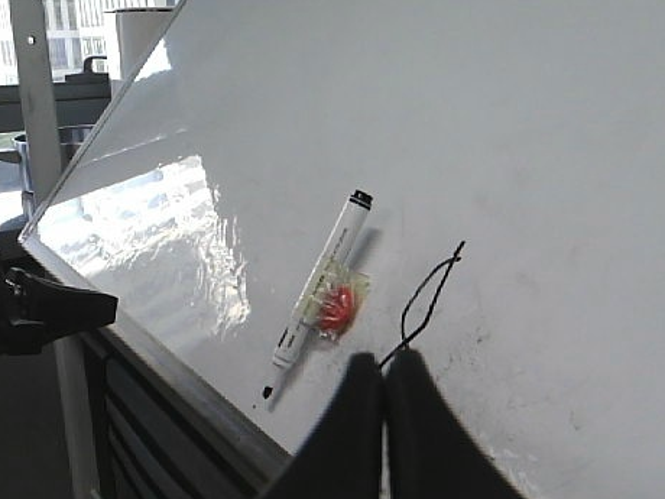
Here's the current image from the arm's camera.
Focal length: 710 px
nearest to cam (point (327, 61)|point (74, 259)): point (327, 61)
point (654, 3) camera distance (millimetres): 363
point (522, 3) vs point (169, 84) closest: point (522, 3)
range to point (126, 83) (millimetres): 955
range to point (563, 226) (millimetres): 351
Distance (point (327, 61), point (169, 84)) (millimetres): 305
